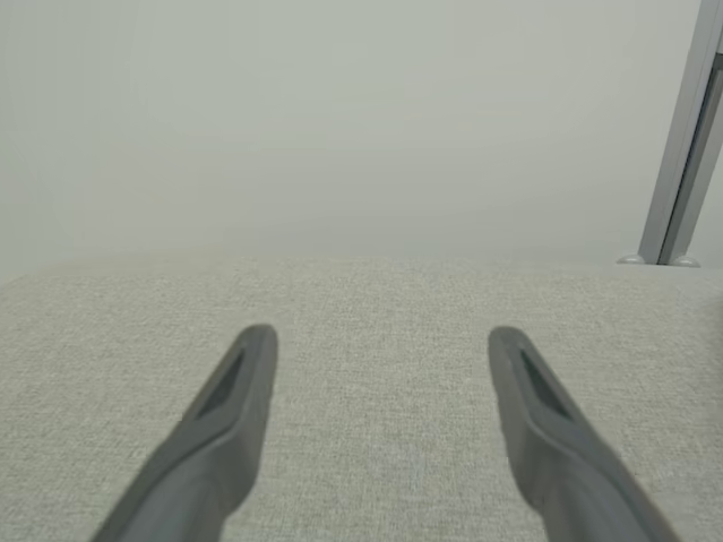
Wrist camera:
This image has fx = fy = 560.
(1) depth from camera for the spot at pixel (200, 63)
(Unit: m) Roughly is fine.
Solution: 0.66 m
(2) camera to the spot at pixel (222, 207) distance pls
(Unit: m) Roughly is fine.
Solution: 0.74 m
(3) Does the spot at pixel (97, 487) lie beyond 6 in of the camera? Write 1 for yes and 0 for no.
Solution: 1
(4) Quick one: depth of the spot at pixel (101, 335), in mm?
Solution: 340 mm
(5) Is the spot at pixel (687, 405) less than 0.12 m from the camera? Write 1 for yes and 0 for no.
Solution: 0
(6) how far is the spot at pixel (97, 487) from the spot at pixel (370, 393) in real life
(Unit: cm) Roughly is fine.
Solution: 12 cm
